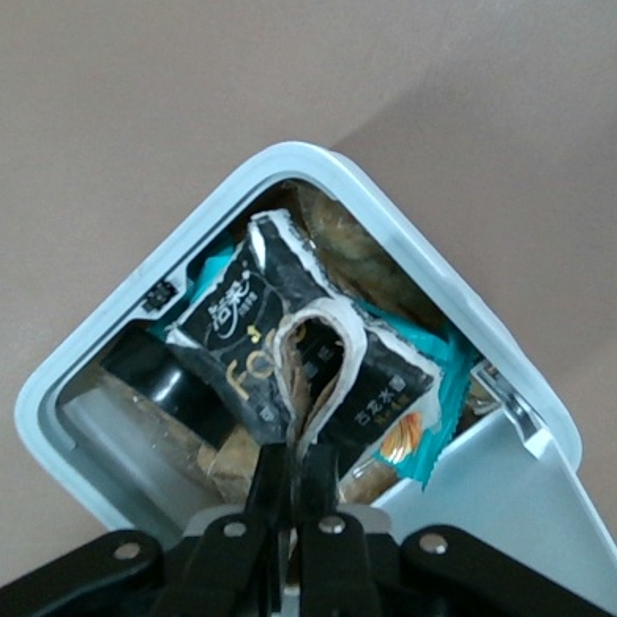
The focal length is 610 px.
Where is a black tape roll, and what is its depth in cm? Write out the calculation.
Pixel: (139, 358)
Edges: (117, 344), (232, 427)
Apparent size = √((232 - 117)² + (427 - 344)²) = 142 px
Real size ≈ 5.1 cm
Distance from the camera = focal length × real size / apparent size = 610 × 5.1 / 142 = 21.9 cm
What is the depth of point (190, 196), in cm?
31.6
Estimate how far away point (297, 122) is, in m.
0.304
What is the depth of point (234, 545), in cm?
11.1
